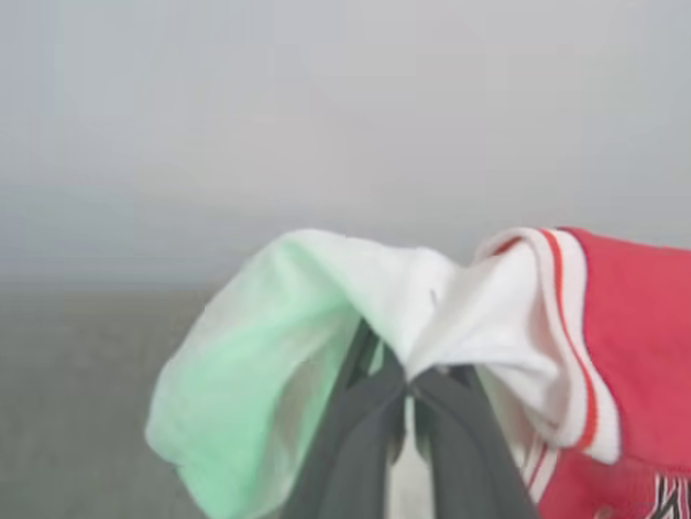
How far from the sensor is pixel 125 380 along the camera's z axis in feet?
0.892

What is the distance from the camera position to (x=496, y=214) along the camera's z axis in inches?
18.10

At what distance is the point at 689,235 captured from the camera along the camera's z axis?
1.751ft

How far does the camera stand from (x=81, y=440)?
24.9cm

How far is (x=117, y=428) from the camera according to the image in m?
0.257

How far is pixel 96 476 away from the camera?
24.2 centimetres
